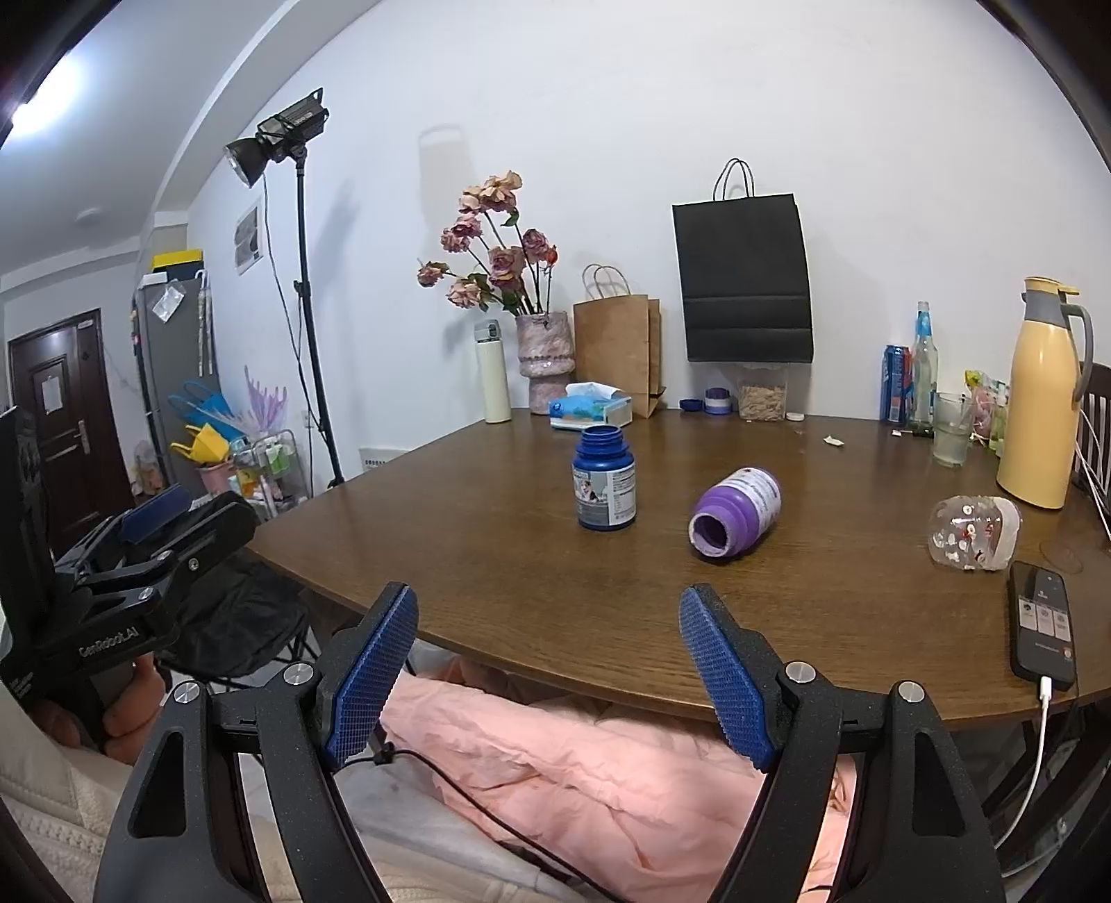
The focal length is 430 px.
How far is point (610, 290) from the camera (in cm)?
92.8
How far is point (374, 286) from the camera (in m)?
1.26
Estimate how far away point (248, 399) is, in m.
1.96
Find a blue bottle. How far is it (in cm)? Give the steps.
Pixel: (603, 468)
Edges: (573, 479), (635, 477)
Apparent span = √((635 - 573)² + (479 - 477)²) = 62 px
True span ≈ 6.2 cm
Depth = focal length × true span / apparent span = 430 × 6.2 / 62 = 43.0 cm
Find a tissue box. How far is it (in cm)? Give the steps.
Pixel: (591, 403)
Edges: (549, 406), (632, 406)
Apparent span = 632 - 549 = 83 px
True span ≈ 16.2 cm
Depth = focal length × true span / apparent span = 430 × 16.2 / 83 = 83.9 cm
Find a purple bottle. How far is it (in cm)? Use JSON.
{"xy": [742, 506], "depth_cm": 33.7}
